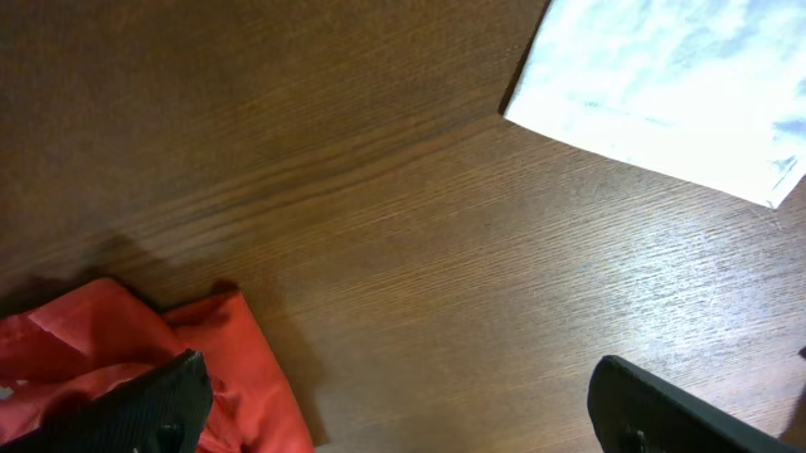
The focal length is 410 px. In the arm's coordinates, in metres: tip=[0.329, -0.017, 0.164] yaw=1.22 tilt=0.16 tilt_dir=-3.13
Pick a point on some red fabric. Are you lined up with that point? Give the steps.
Red fabric: pixel (79, 345)
Going straight down, the gripper lands at: (416, 204)
Gap right in the picture ≈ -0.224 m
Gap up in the picture ≈ -0.094 m
Picture right, in the arm's axes = (cos(yaw), sin(yaw)) = (cos(1.22), sin(1.22)) = (0.344, 0.939)
Picture up, in the arm's axes = (-sin(yaw), cos(yaw)) = (-0.939, 0.344)
Move = gap right × picture right + gap up × picture up = -0.224 × (0.344, 0.939) + (-0.094) × (-0.939, 0.344) = (0.011, -0.243) m
Target = tip + move = (0.329, -0.017) + (0.011, -0.243) = (0.340, -0.260) m
Length of the move = √(0.011² + (-0.243)²) = 0.243 m
Lined up (within 0.02 m)? 0.243 ≥ 0.02, so no
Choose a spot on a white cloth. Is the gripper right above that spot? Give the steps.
White cloth: pixel (661, 83)
Going straight down, the gripper lands at: (416, 204)
Gap right in the picture ≈ 0.138 m
Gap up in the picture ≈ 0.074 m
Picture right, in the arm's axes = (cos(yaw), sin(yaw)) = (cos(1.22), sin(1.22)) = (0.344, 0.939)
Picture up, in the arm's axes = (-sin(yaw), cos(yaw)) = (-0.939, 0.344)
Move = gap right × picture right + gap up × picture up = 0.138 × (0.344, 0.939) + 0.074 × (-0.939, 0.344) = (-0.022, 0.155) m
Target = tip + move = (0.329, -0.017) + (-0.022, 0.155) = (0.307, 0.138) m
Length of the move = √((-0.022)² + 0.155²) = 0.157 m
Lined up (within 0.02 m)? 0.157 ≥ 0.02, so no
